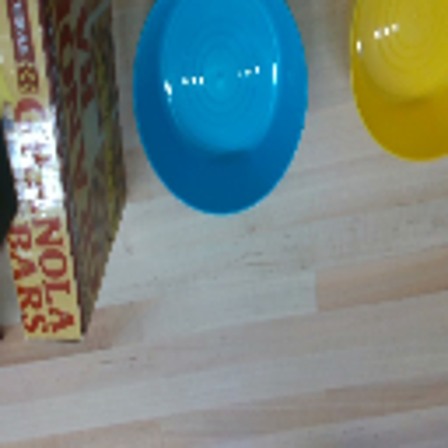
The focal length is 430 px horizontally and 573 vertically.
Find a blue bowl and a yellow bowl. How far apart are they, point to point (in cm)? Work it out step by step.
Blue bowl: at (218, 96), depth ≈ 33.5 cm
Yellow bowl: at (407, 71), depth ≈ 32.9 cm
Gap in the image plane ≈ 14.3 cm
Depth gap = 33.5 - 32.9 = 0.6 cm
Total distance = sqrt(gap in the image plane^2 + depth gap^2) = sqrt(14.3^2 + 0.6^2) = 14.3 cm
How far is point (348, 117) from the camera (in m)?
0.343
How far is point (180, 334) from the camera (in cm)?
41.8
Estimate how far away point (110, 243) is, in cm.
32.0
